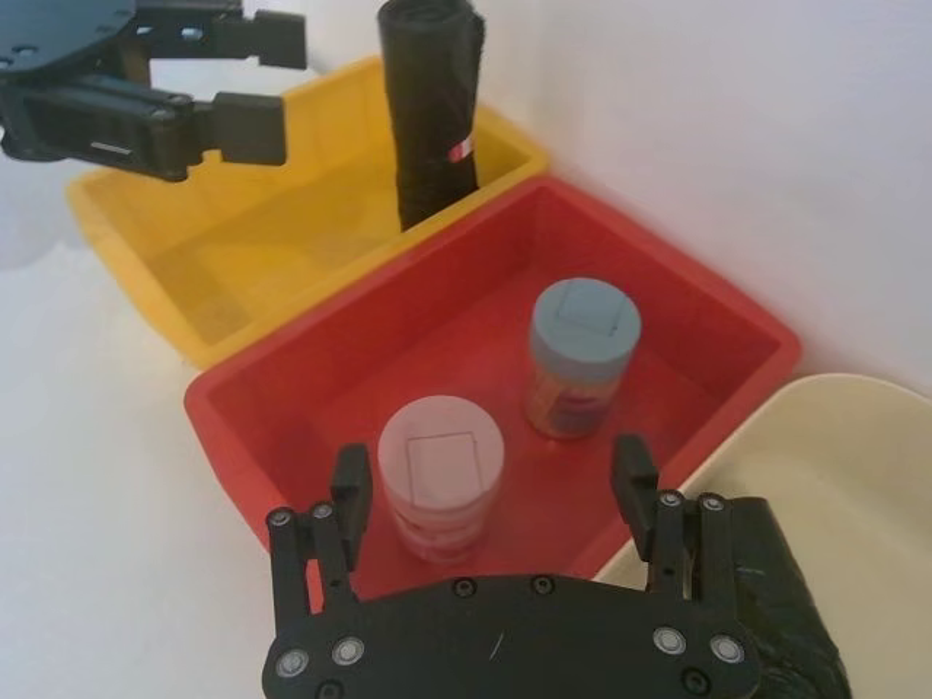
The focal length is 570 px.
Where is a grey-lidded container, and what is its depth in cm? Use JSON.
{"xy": [587, 321], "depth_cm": 26.0}
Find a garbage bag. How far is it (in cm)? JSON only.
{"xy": [431, 37], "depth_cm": 26.4}
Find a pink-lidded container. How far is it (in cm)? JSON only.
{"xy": [441, 444], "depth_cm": 22.4}
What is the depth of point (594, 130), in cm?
33.3
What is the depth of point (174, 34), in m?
0.20
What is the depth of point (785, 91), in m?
0.24
